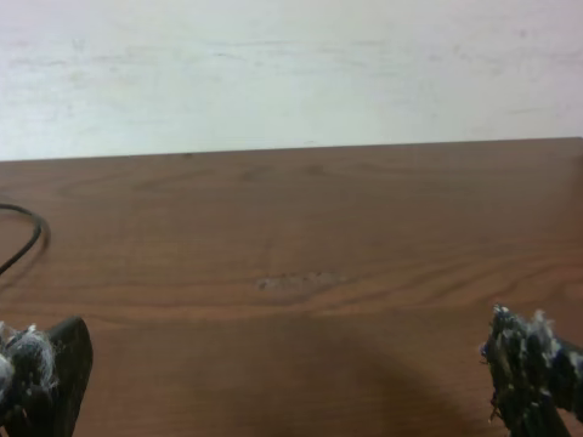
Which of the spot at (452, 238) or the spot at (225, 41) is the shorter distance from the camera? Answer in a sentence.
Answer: The spot at (452, 238) is closer to the camera.
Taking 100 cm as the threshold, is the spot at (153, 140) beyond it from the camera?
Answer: No.
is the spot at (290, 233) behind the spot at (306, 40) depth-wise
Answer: No.
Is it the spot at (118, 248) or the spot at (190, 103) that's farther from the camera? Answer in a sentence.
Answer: The spot at (190, 103) is further away.
